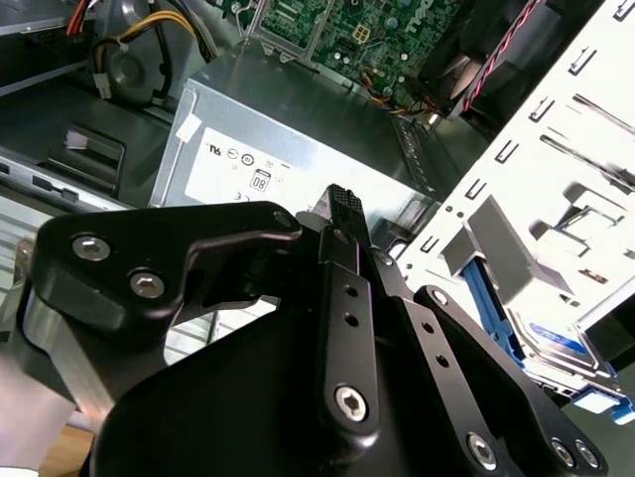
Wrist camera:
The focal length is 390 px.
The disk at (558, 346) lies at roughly 31.0 cm from the camera.
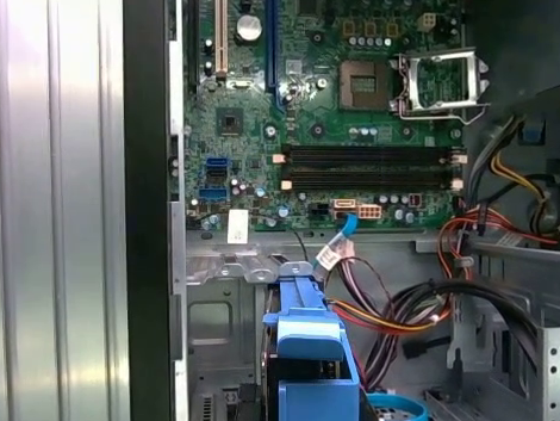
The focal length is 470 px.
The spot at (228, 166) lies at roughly 37.5 cm from the camera.
